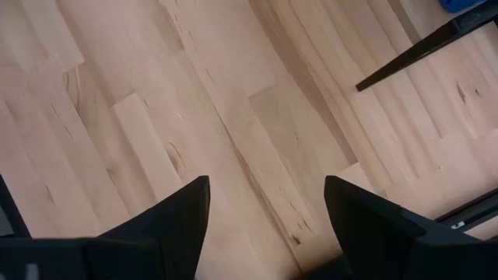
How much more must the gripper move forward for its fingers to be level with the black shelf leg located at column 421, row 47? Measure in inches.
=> 5 in.
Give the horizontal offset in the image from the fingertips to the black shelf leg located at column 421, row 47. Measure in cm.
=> 13 cm to the right.
